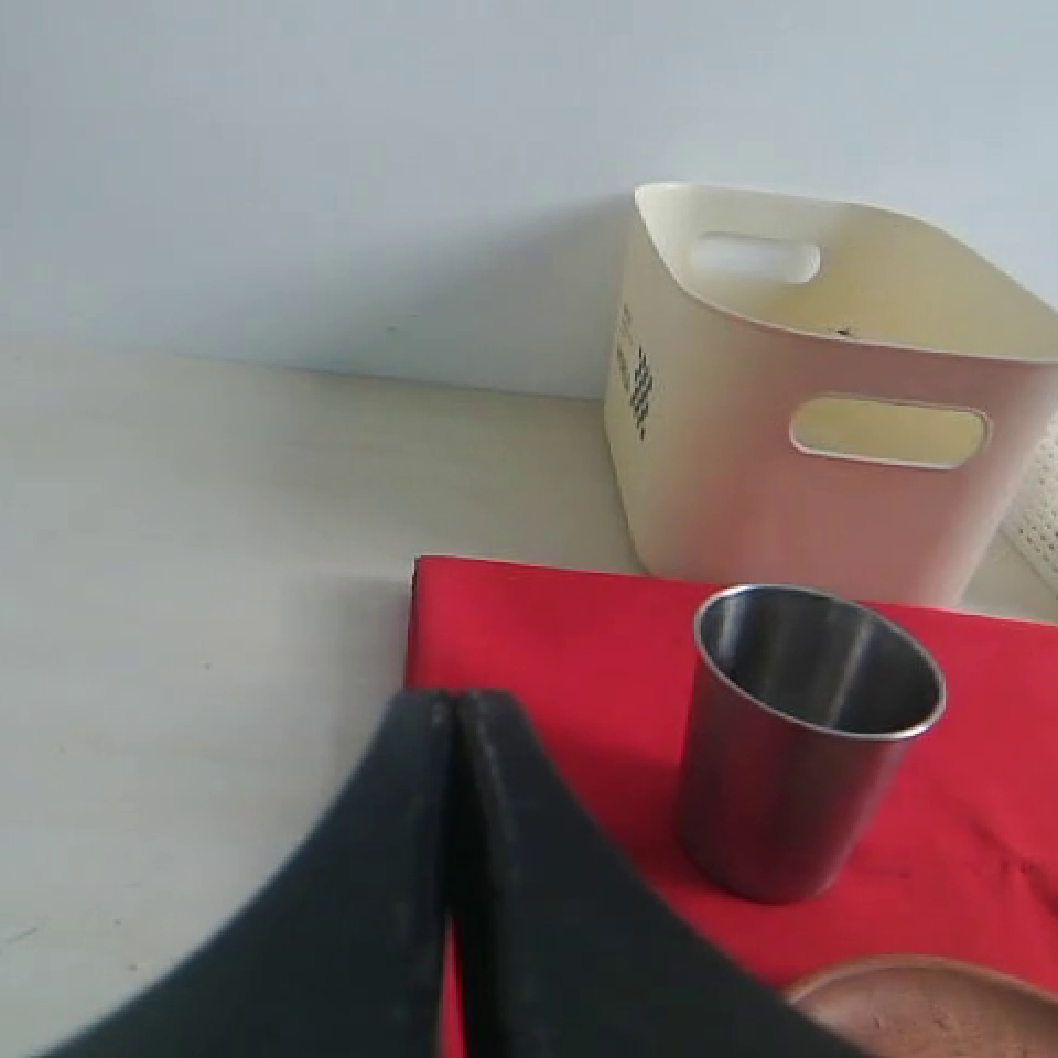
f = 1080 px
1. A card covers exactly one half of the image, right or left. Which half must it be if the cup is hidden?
right
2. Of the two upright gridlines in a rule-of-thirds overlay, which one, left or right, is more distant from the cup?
left
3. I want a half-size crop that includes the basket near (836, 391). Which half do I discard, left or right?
left
